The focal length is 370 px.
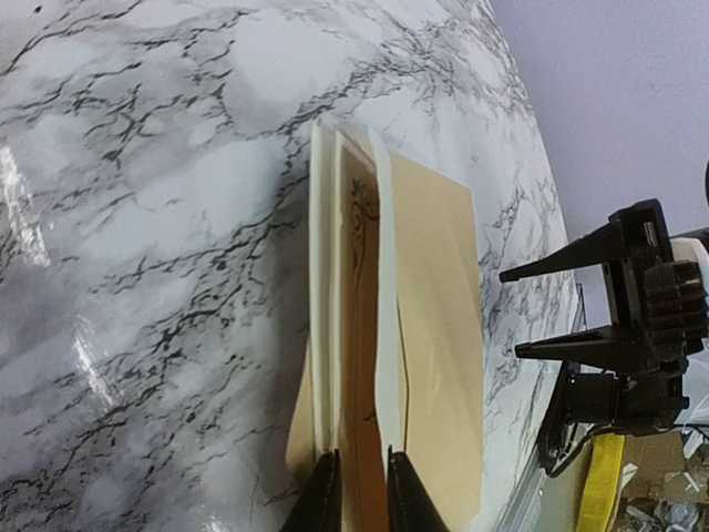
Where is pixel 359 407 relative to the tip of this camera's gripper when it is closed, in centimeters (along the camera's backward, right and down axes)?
(-3.3, -0.2, -0.6)

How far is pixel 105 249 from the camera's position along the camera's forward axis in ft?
0.261

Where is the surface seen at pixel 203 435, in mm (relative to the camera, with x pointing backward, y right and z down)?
(-94, -45, 46)

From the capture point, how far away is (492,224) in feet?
0.838

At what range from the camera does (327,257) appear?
0.126m

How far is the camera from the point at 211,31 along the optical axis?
10.4cm

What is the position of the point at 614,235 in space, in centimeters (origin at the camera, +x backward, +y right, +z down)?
(-17.1, 13.7, -2.1)

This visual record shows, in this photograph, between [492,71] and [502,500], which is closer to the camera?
[502,500]

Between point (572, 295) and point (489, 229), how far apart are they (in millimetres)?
297

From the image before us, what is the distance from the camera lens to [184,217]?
97mm

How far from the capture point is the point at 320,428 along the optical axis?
119 millimetres

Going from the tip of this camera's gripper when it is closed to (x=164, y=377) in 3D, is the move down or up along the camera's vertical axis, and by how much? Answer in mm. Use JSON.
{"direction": "up", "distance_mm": 25}

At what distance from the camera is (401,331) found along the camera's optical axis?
0.159 metres

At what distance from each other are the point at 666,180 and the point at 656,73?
14.7cm

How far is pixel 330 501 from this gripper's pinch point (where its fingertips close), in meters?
0.024

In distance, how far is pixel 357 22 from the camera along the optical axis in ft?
0.537

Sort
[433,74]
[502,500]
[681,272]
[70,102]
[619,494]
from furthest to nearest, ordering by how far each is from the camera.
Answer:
[619,494] > [502,500] > [433,74] > [681,272] > [70,102]

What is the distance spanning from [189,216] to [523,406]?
0.950 feet

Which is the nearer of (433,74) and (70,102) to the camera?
(70,102)

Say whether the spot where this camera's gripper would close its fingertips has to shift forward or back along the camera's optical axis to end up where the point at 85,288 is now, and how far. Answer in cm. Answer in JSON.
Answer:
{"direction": "back", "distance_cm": 1.8}

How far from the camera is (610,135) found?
0.407 meters

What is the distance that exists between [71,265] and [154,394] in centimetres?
4.0

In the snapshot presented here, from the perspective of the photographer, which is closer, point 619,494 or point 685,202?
point 685,202

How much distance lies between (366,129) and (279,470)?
141 millimetres

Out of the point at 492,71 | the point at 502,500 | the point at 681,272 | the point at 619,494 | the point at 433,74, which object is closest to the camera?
the point at 681,272

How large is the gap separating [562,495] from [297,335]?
20.99 inches

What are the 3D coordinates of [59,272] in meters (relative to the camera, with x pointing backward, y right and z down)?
(-0.070, -0.073, 0.000)
